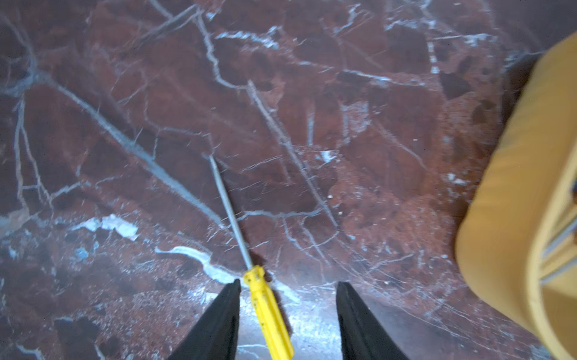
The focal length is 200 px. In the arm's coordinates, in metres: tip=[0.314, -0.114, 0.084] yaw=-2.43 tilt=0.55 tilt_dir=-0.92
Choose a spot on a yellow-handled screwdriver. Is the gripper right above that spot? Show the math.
Yellow-handled screwdriver: pixel (265, 306)
Going straight down, the gripper lands at: (284, 251)
Offset right in the image ~ -0.015 m
Offset up in the image ~ -0.034 m
Image right, in the arm's axes = (cos(yaw), sin(yaw)) = (cos(-2.43), sin(-2.43)) = (-0.757, -0.653)
Image up, in the arm's axes = (-sin(yaw), cos(yaw)) = (0.653, -0.757)
Move = offset right * image right + offset up * image up = -0.015 * (-0.757, -0.653) + (-0.034) * (0.653, -0.757) = (-0.011, 0.036) m
New position = tip + move = (0.314, -0.114) + (-0.011, 0.036) = (0.303, -0.078) m
Distance to move = sqrt((-0.011)**2 + 0.036**2) = 0.038 m
Lined up (within 0.02 m)? 0.038 >= 0.02, so no
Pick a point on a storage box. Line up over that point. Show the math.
Storage box: pixel (515, 186)
Going straight down, the gripper lands at: (284, 251)
Offset right in the image ~ 0.150 m
Offset up in the image ~ 0.047 m
Image right, in the arm's axes = (cos(yaw), sin(yaw)) = (cos(-2.43), sin(-2.43)) = (-0.757, -0.653)
Image up, in the arm's axes = (-sin(yaw), cos(yaw)) = (0.653, -0.757)
Move = offset right * image right + offset up * image up = 0.150 * (-0.757, -0.653) + 0.047 * (0.653, -0.757) = (-0.083, -0.134) m
New position = tip + move = (0.314, -0.114) + (-0.083, -0.134) = (0.231, -0.248) m
Distance to move = sqrt((-0.083)**2 + (-0.134)**2) = 0.158 m
Already lined up (within 0.02 m)? 0.158 >= 0.02, so no
